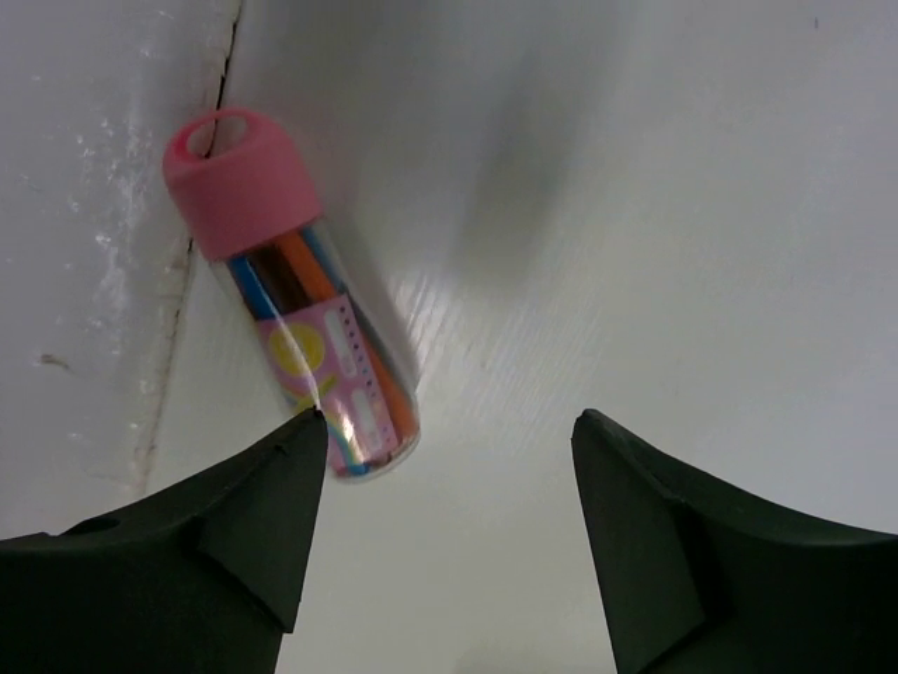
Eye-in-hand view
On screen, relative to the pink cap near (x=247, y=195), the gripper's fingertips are lower.
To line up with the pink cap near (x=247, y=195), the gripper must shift left.
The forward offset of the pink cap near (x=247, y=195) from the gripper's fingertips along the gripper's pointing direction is 5.9 cm.
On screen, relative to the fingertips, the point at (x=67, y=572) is lower.
